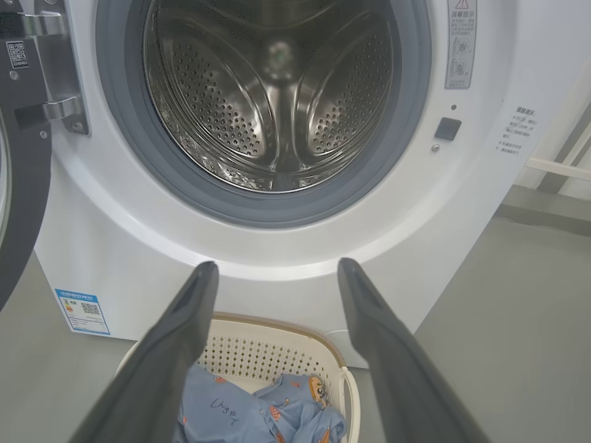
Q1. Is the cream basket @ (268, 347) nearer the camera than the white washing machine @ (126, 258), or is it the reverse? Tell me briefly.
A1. The white washing machine is closer.

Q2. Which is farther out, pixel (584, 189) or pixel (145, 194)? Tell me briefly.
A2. Farther: pixel (584, 189)

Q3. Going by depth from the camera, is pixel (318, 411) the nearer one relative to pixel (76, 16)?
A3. nope

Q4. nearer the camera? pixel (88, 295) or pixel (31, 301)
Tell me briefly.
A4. Should be pixel (88, 295).

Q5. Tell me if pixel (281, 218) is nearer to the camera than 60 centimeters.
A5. yep

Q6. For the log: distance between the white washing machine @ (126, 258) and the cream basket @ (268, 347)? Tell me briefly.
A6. Looks like 24.2 centimeters.

